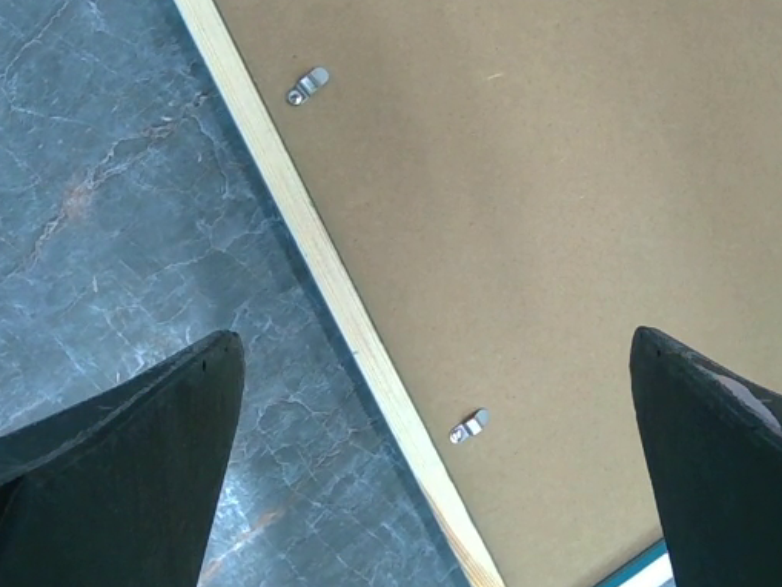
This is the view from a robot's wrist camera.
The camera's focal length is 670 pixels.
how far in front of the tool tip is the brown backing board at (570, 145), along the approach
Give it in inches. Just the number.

7.2

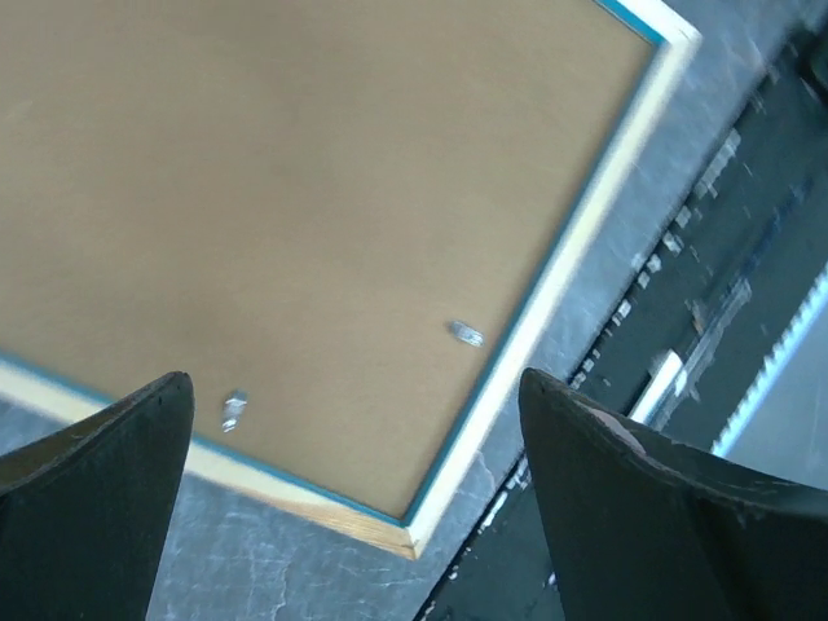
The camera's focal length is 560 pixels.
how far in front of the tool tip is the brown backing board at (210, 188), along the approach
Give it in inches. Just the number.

5.6

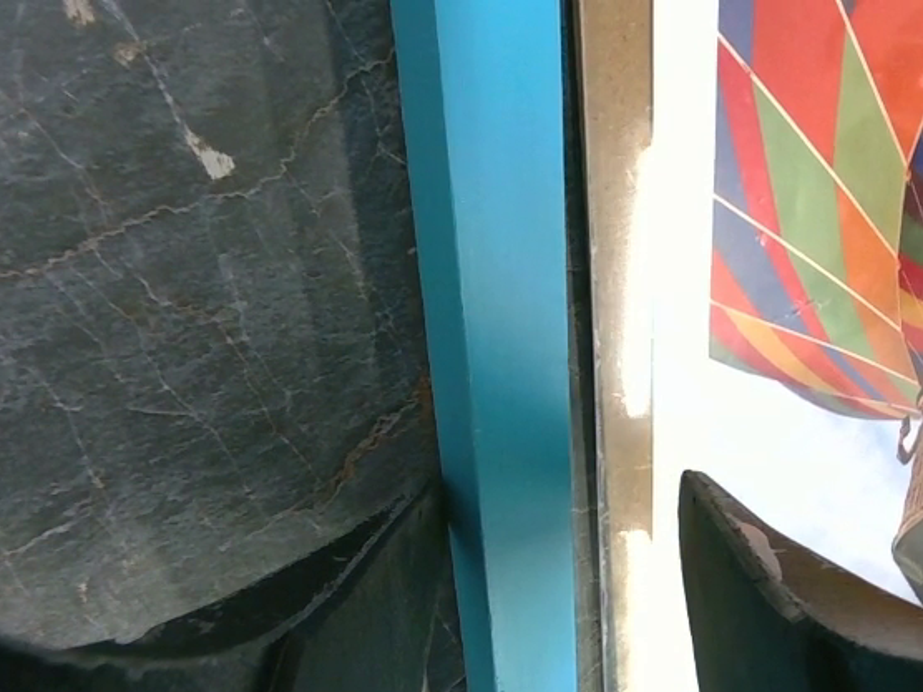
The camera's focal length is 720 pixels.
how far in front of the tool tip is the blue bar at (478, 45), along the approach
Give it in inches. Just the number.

1.2

